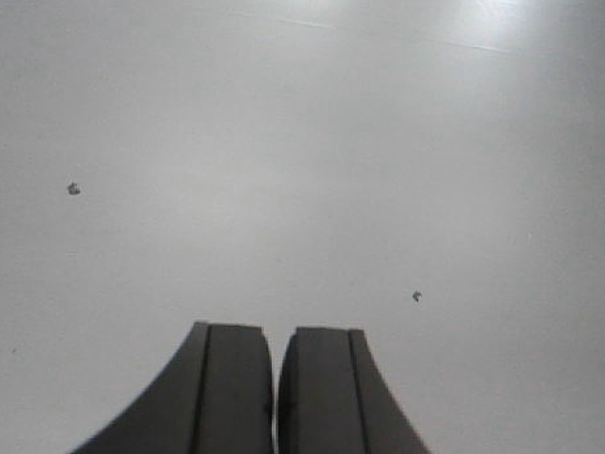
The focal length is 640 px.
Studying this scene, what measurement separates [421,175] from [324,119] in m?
0.276

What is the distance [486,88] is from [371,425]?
70.91 inches

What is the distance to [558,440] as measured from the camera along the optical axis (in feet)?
3.944

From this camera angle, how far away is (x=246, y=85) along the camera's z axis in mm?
1638

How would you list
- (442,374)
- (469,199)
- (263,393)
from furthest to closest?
(469,199) > (442,374) > (263,393)

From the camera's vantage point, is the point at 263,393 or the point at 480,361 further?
the point at 480,361

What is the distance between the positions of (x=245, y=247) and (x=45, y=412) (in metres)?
0.477

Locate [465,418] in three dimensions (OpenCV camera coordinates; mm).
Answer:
(285, 335, 1159)

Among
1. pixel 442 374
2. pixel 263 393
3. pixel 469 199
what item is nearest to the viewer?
pixel 263 393

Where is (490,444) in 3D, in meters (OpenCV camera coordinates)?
(0.328, 0.380, 1.159)

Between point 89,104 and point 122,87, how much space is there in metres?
0.097

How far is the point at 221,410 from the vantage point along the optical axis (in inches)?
3.53

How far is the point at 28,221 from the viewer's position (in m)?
1.263

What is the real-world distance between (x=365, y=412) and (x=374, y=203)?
53.46 inches

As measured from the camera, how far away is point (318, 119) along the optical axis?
1.593 metres

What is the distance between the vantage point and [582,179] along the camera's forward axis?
5.220ft

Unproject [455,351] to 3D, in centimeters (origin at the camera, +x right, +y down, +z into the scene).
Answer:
(28.3, 23.1, 122.5)

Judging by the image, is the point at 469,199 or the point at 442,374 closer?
the point at 442,374

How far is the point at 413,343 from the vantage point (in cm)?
122.2

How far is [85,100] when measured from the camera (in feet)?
5.005

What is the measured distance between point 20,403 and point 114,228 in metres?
0.386

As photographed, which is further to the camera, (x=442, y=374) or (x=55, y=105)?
(x=55, y=105)

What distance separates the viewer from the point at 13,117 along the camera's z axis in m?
1.460
